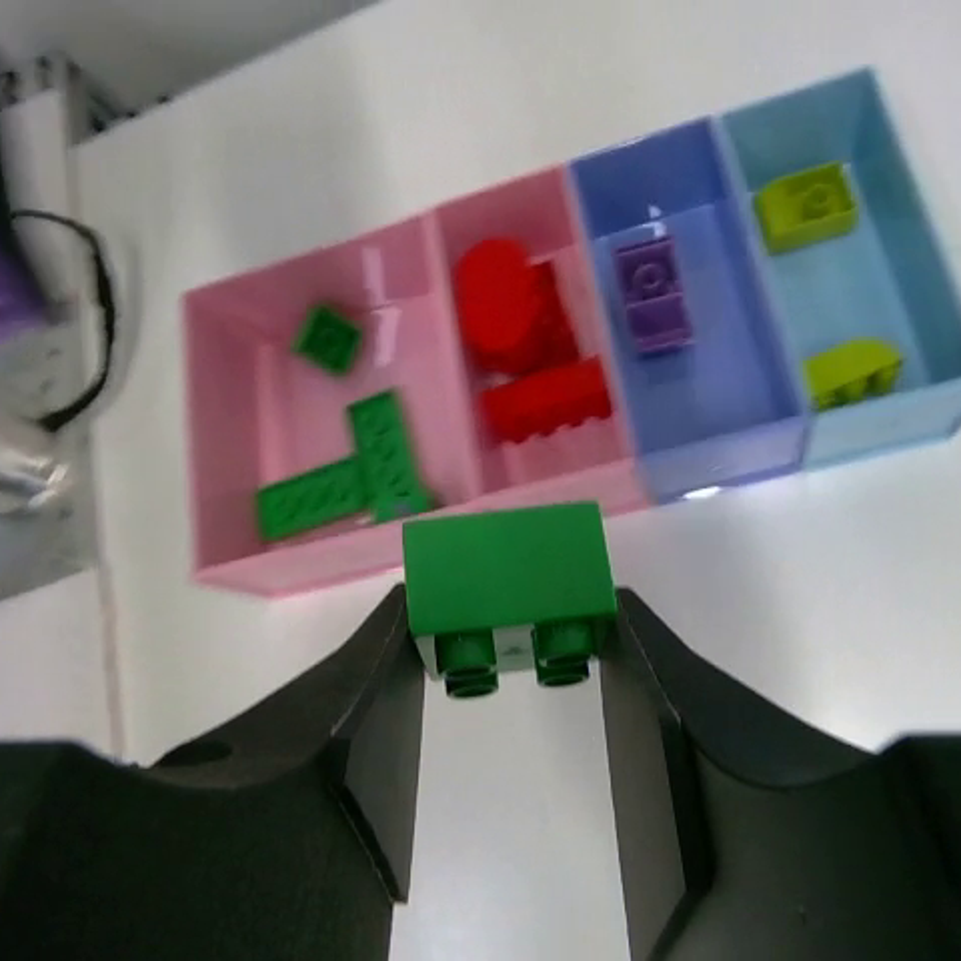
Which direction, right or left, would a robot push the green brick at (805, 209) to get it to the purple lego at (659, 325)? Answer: left
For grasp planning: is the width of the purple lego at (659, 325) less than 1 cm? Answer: no
